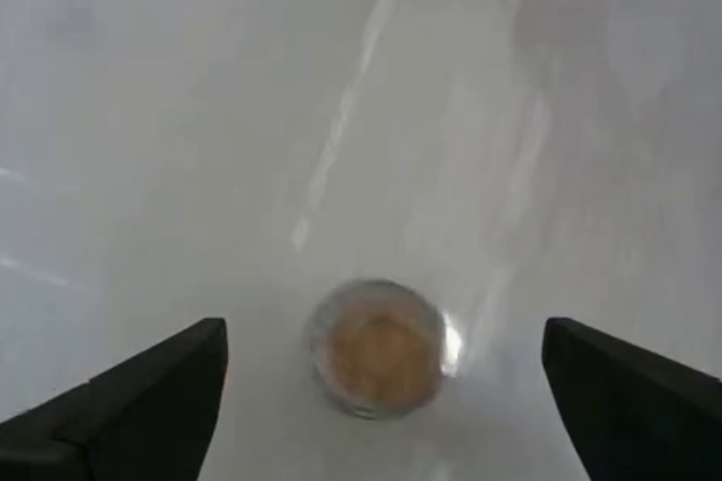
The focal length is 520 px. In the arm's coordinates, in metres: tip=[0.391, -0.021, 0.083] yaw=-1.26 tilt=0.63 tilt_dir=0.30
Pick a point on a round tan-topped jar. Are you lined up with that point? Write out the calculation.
Round tan-topped jar: pixel (375, 349)
Spot straight below the gripper: (377, 351)
Error right in the picture ≈ -0.001 m
Error up in the picture ≈ 0.000 m
Picture right, in the arm's axes = (cos(yaw), sin(yaw)) = (cos(-1.26), sin(-1.26)) = (0.306, -0.952)
Picture up, in the arm's axes = (-sin(yaw), cos(yaw)) = (0.952, 0.306)
Move = error right × picture right + error up × picture up = -0.001 × (0.306, -0.952) + 0.000 × (0.952, 0.306) = (0.000, 0.001) m
New position = tip + move = (0.391, -0.021) + (0.000, 0.001) = (0.391, -0.020) m
Distance to move = √(0.000² + 0.001²) = 0.001 m
Lined up (within 0.02 m)? 0.001 < 0.02, so yes
